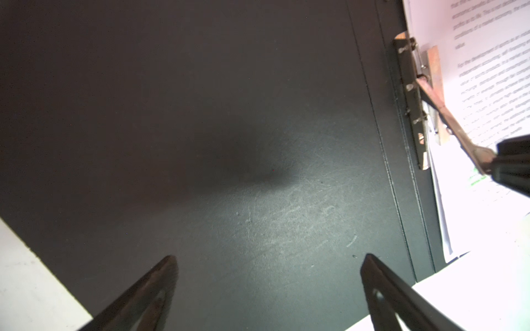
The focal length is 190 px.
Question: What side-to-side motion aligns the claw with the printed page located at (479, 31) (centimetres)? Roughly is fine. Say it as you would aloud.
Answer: Right: sixteen centimetres.

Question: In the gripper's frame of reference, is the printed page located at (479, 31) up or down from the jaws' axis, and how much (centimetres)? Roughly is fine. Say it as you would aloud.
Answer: Up: eleven centimetres.

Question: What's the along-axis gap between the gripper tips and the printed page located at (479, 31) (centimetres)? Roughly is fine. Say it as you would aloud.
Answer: Ten centimetres.

